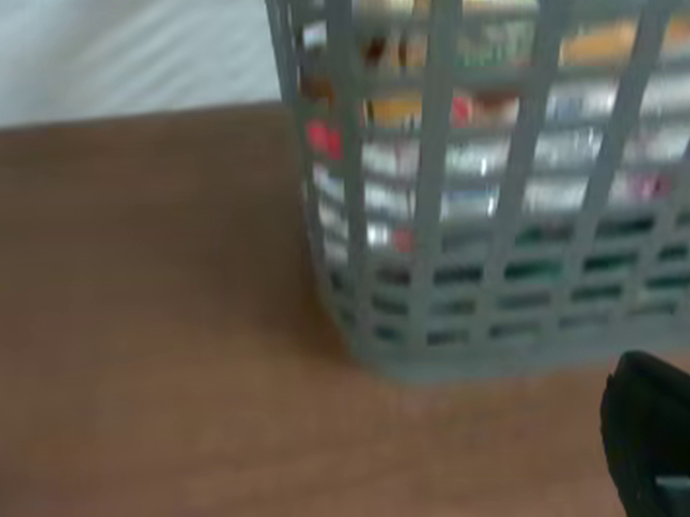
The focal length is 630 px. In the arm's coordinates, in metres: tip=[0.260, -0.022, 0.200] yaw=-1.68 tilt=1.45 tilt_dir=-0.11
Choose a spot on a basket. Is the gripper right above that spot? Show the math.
Basket: pixel (570, 109)
Spot straight below the gripper: below the image
Gap right in the image ~ 0.097 m
Gap up in the image ~ 0.139 m
Image right, in the arm's axes = (cos(yaw), sin(yaw)) = (cos(-1.68), sin(-1.68)) = (-0.109, -0.994)
Image up, in the arm's axes = (-sin(yaw), cos(yaw)) = (0.994, -0.109)
Move = gap right * image right + gap up * image up = 0.097 * (-0.109, -0.994) + 0.139 * (0.994, -0.109) = (0.128, -0.112) m
Target = tip + move = (0.260, -0.022) + (0.128, -0.112) = (0.388, -0.134) m
Length of the move = sqrt(0.128**2 + (-0.112)**2) = 0.170 m
Lined up (within 0.02 m)? 0.170 >= 0.02, so no
